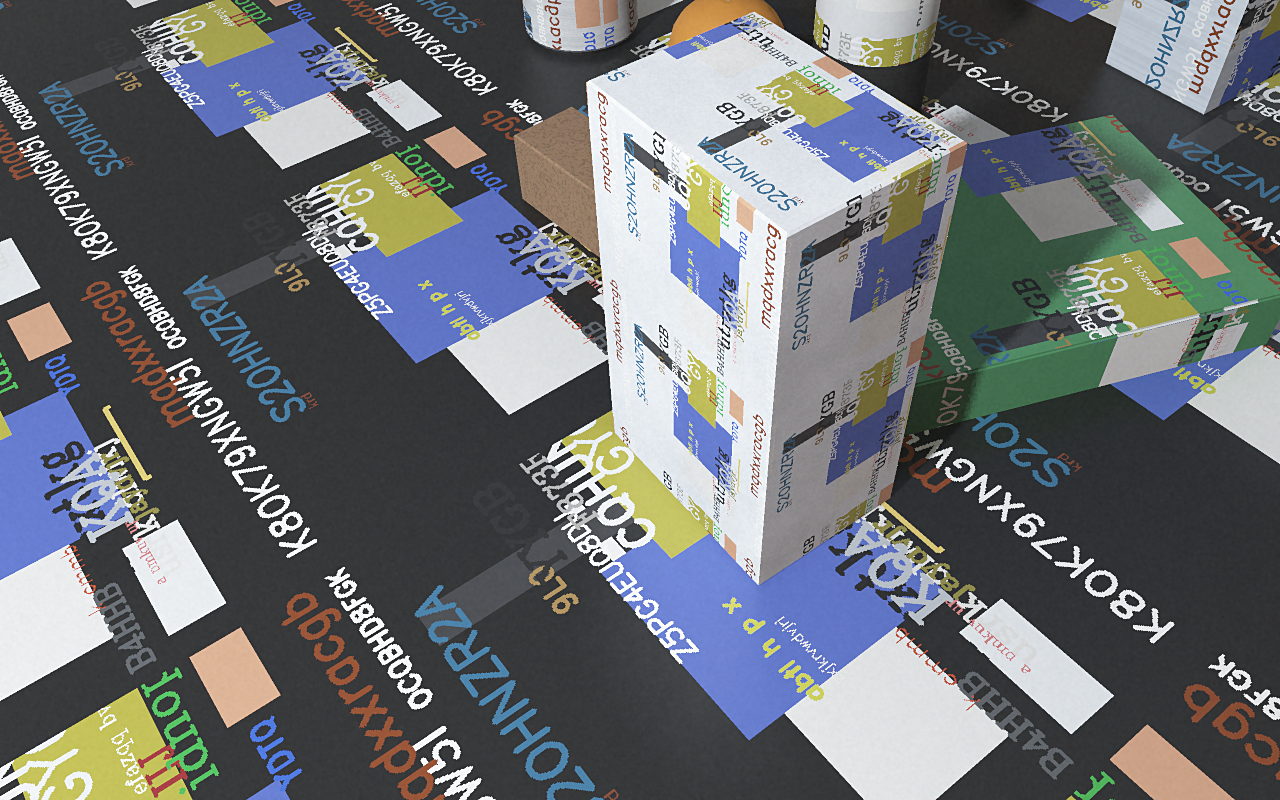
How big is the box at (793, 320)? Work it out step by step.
True size ≈ 18.1 cm
Edge pixels: (769, 21), (812, 549)
Size in pixels = √((812 - 769)² + (549 - 21)²) = 530 px
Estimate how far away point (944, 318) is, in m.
0.44
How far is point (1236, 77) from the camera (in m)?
0.57
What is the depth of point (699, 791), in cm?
34.6
